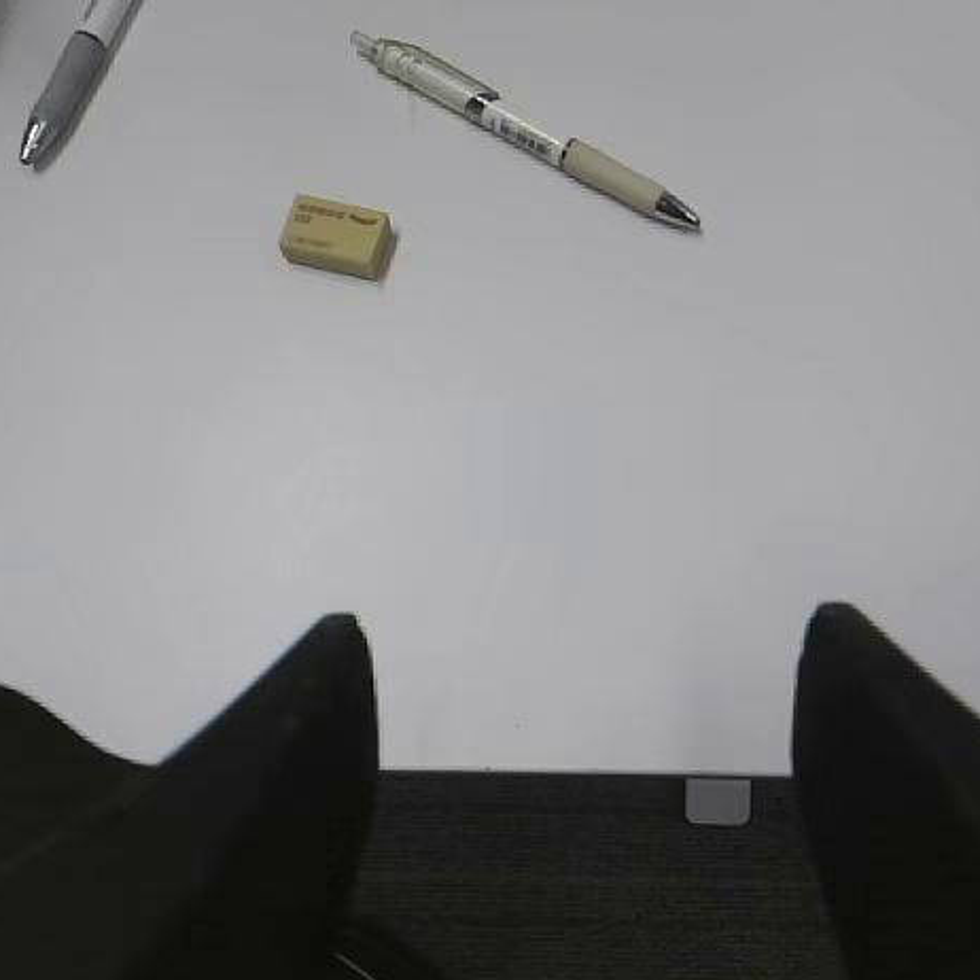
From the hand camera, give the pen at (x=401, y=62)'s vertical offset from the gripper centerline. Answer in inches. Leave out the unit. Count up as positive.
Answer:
2.0
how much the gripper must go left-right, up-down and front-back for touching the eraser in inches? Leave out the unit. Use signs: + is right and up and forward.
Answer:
(-3.3, 0.0, 10.0)
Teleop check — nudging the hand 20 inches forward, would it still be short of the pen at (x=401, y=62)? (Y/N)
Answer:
N
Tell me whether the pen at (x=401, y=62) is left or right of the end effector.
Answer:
left
